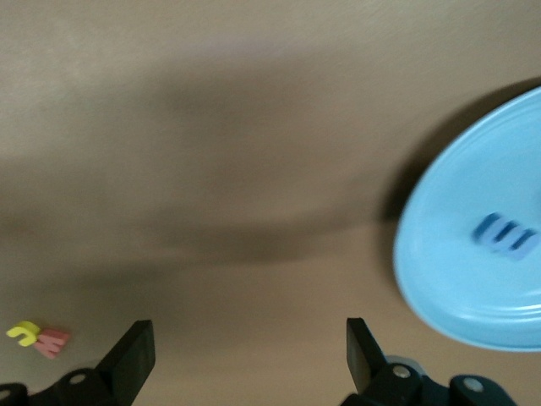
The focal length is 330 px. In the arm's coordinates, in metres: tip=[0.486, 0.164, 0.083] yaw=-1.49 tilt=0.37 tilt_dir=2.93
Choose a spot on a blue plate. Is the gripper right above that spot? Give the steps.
Blue plate: pixel (468, 247)
Where the gripper would land: (269, 231)
Offset right in the picture ≈ 0.140 m
Offset up in the picture ≈ -0.003 m
Picture right, in the arm's axes = (cos(yaw), sin(yaw)) = (cos(-1.49), sin(-1.49)) = (0.081, -0.997)
Picture up, in the arm's axes = (-sin(yaw), cos(yaw)) = (0.997, 0.081)
Move = offset right * picture right + offset up * picture up = 0.140 * (0.081, -0.997) + (-0.003) * (0.997, 0.081) = (0.008, -0.140) m
Goal = tip + move = (0.486, 0.164) + (0.008, -0.140) = (0.494, 0.024) m
Distance to move = sqrt(0.008^2 + (-0.140)^2) = 0.140 m
Lined up (within 0.02 m)? 0.140 >= 0.02, so no
